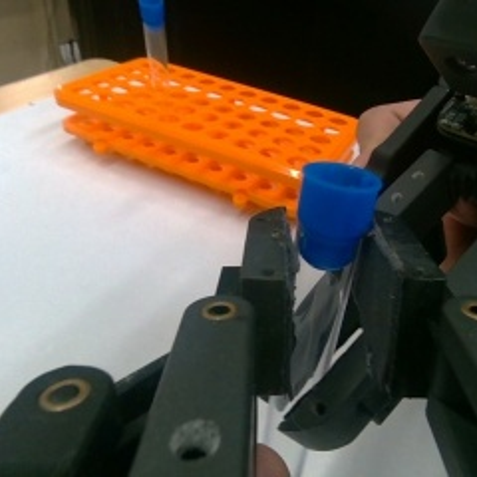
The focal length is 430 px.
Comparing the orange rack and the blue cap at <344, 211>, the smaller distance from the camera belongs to the blue cap.
